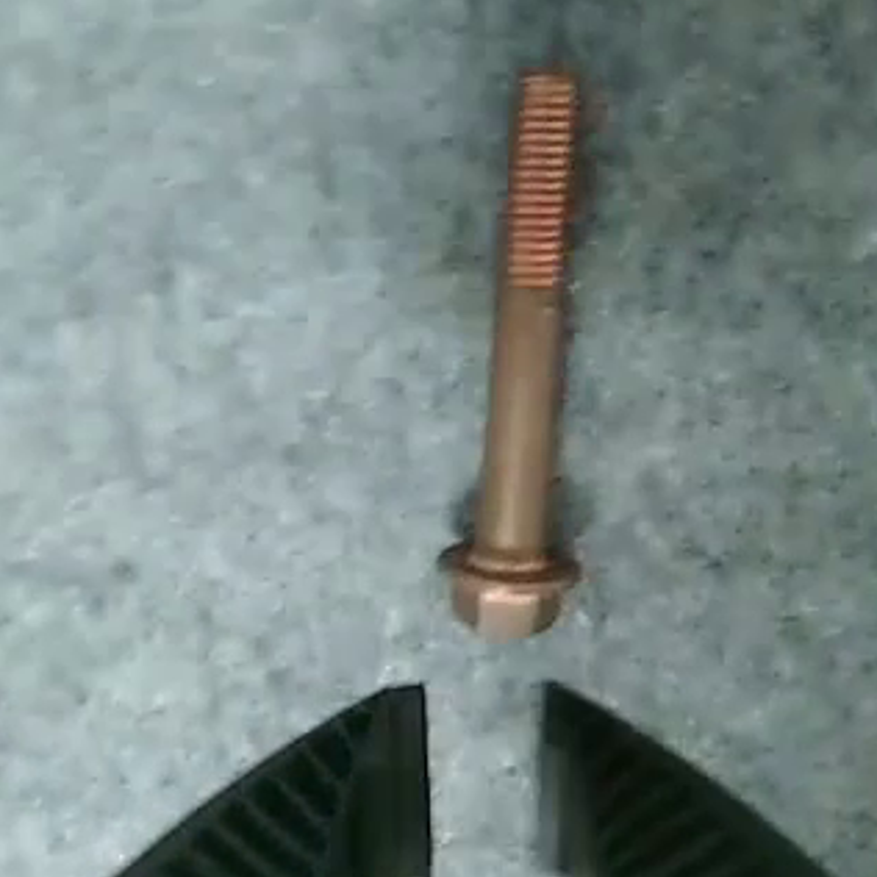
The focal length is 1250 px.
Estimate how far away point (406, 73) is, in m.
0.166
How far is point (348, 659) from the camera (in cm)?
19.3
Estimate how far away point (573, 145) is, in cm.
16.4
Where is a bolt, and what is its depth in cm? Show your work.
Location: (523, 373)
Edge pixels: (508, 637), (514, 107)
Size in the image = sqrt((514 - 508)^2 + (637 - 107)^2) = 530 px
Real size: about 7.2 cm
Depth = focal length * real size / size in the image = 1250 * 7.2 / 530 = 17.0 cm
